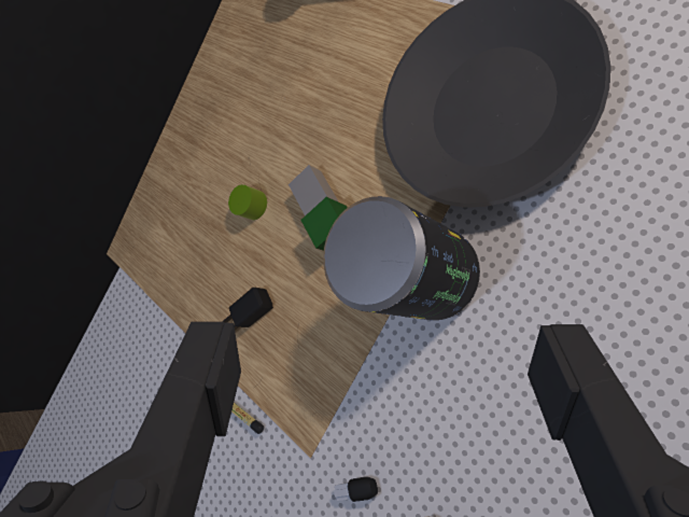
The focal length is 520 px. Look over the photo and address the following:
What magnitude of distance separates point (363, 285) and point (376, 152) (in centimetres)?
18.3

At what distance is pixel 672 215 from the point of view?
1.095 ft

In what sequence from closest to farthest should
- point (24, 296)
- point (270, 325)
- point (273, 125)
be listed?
point (270, 325)
point (273, 125)
point (24, 296)

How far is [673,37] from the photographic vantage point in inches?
13.75

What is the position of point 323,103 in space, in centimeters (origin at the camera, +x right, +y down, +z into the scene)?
(-2.1, -15.2, 50.7)

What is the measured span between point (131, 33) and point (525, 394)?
0.721 meters

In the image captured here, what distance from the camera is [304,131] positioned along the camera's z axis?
51.5 centimetres

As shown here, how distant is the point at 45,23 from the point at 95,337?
1.356 ft

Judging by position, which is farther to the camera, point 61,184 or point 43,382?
point 43,382

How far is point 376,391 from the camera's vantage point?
429 mm

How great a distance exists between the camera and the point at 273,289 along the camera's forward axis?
505mm

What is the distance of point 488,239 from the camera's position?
0.397 metres

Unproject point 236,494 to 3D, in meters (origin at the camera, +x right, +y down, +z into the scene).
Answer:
(-0.103, 0.225, 0.492)

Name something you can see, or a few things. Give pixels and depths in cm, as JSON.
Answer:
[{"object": "pencil", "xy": [248, 419], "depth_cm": 48.7}, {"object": "plate", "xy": [495, 99], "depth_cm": 40.6}, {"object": "block", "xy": [310, 189], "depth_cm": 47.4}, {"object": "cylinder", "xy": [248, 201], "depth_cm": 50.9}, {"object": "cube", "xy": [322, 221], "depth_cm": 44.5}, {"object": "charger", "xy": [250, 308], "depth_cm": 49.0}]

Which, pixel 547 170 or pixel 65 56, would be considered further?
pixel 65 56

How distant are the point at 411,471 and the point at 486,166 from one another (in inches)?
9.61

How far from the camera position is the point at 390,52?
0.473 metres

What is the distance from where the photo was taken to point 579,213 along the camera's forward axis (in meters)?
0.364
